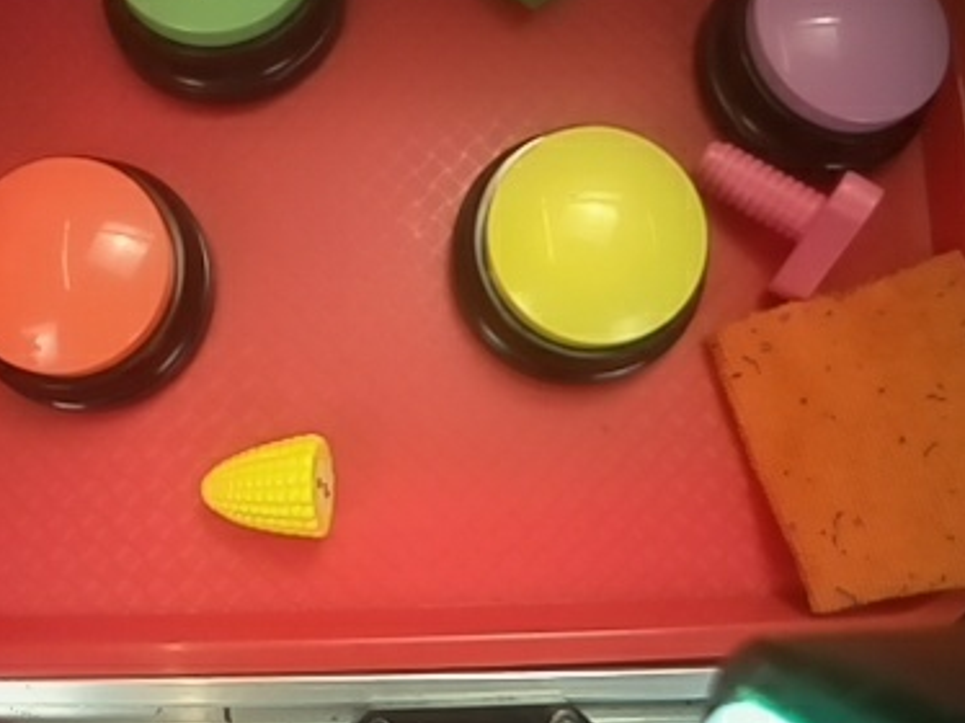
If I'm looking through this camera, how far away is the small yellow toy corn cob seen at 269,484?
A: 2426 mm
B: 1172 mm
C: 273 mm
D: 566 mm
Answer: C
I'm wondering whether the small yellow toy corn cob seen at 269,484 is less wide than 50 mm.
A: No
B: Yes
Answer: B
What's the distance from my viewpoint to the yellow button seen at 589,241?
A: 280 mm
B: 47 mm
C: 154 mm
D: 85 mm
Answer: A
Give the depth of the pink bolt seen at 795,213 relative to the camera.
A: 191 mm
B: 76 mm
C: 303 mm
D: 121 mm
Answer: C
Could you tell me how far apart the orange sponge cloth seen at 904,429 and the yellow button seen at 589,241 really are?
A: 64 mm
B: 136 mm
C: 30 mm
Answer: B
Looking at this photo, what's the depth of the purple button seen at 839,34?
A: 177 mm
B: 294 mm
C: 490 mm
Answer: B
How much distance lies between the small yellow toy corn cob seen at 269,484 and the orange button seen at 76,272, point to point?
A: 57 mm
B: 144 mm
C: 36 mm
D: 90 mm
Answer: D
